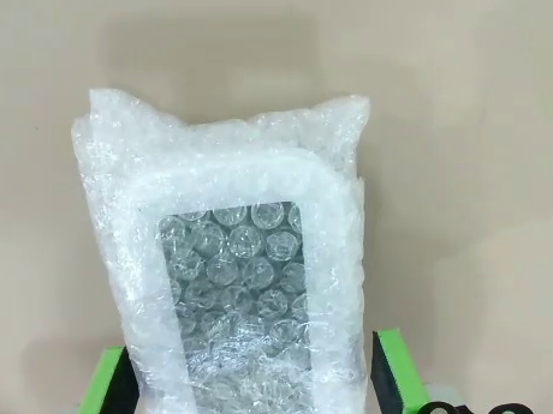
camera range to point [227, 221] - 122 mm
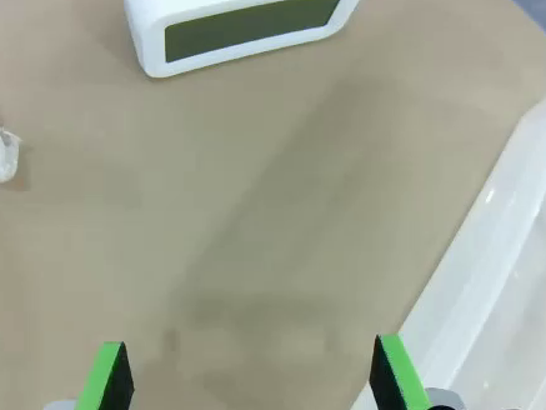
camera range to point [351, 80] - 305 mm
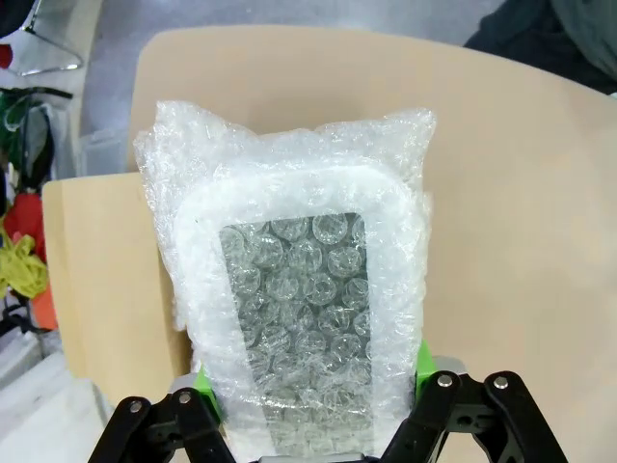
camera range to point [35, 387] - 1054 mm
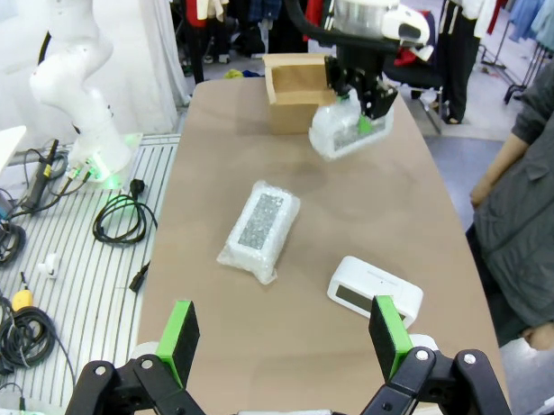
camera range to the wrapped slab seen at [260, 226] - 531 mm
